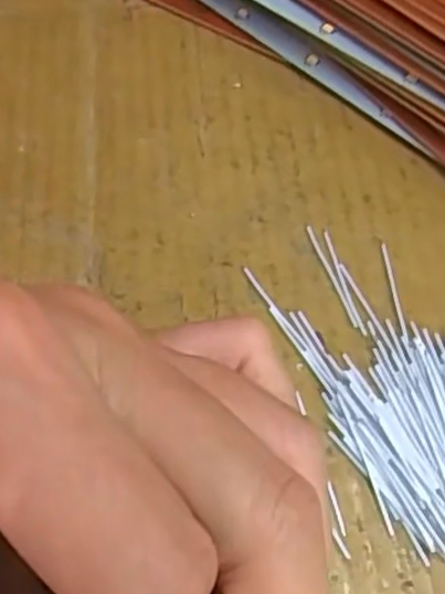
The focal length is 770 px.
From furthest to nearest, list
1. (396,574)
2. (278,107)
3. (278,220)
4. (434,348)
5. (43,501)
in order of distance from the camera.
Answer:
1. (278,107)
2. (278,220)
3. (434,348)
4. (396,574)
5. (43,501)

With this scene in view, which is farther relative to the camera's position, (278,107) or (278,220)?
(278,107)

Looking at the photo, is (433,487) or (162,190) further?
(162,190)

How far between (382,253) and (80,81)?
0.385ft

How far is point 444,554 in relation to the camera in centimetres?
17.4

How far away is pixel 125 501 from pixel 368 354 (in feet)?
0.347

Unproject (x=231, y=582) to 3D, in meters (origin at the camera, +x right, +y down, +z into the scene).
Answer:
(0.001, 0.046, 0.123)

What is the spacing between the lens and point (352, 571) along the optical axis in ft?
0.569

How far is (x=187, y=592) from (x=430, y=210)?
15.3 cm

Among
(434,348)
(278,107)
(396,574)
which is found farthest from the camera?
(278,107)

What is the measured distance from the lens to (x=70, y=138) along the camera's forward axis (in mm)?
245

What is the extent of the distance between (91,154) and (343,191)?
0.260ft

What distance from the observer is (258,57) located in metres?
0.266

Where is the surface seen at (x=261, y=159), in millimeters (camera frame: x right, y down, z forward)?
(12, -43, 241)

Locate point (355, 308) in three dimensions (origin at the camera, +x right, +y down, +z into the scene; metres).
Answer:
(0.037, 0.003, 0.212)

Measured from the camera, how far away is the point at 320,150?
0.245 m

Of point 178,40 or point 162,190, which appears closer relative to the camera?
point 162,190

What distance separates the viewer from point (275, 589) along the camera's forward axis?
0.121 metres

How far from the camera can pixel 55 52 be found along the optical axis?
265 mm

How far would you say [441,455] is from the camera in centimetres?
18.5

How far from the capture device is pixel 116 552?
0.362ft

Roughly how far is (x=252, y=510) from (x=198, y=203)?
125mm

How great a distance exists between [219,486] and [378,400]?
80 mm
